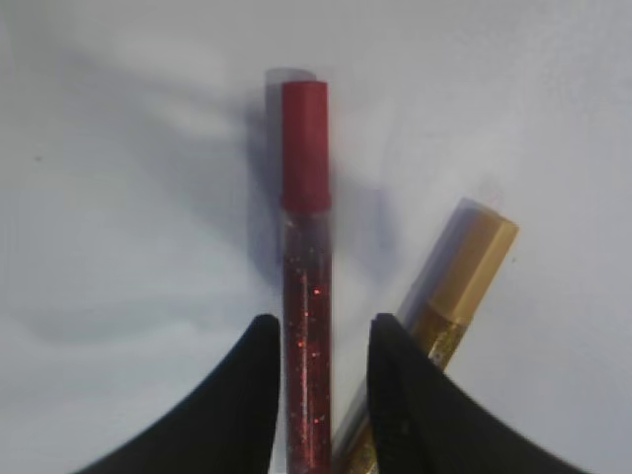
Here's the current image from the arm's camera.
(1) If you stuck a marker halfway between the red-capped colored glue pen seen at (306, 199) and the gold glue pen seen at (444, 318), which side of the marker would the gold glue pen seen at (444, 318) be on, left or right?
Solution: Right.
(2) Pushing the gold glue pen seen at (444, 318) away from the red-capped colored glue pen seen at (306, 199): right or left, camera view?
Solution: Right.
